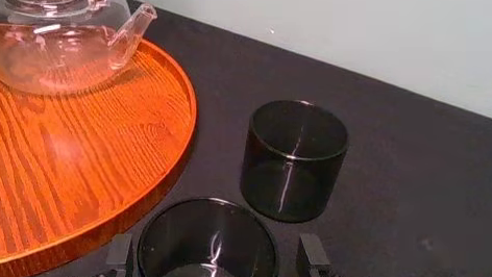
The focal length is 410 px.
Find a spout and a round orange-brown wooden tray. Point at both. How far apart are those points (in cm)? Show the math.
Spout: at (123, 44), depth ≈ 36.1 cm
Round orange-brown wooden tray: at (17, 182), depth ≈ 28.8 cm
Offset across the image ≈ 12.8 cm
Depth offset = 36.1 − 28.8 = 7.3 cm
Straight-line distance = √(offset across the image² + depth offset²) = √(12.8² + 7.3²) = 14.7 cm
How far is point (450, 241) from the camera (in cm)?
27.3
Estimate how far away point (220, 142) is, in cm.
34.5
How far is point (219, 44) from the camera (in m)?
0.492
